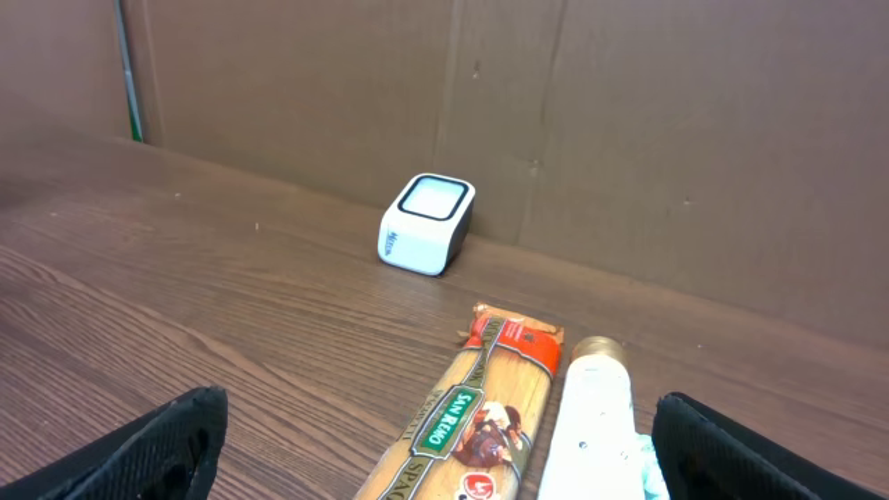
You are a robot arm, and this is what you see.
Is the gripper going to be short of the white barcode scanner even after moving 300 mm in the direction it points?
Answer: Yes
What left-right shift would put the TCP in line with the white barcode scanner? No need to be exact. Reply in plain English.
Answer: Should be 22 mm left.
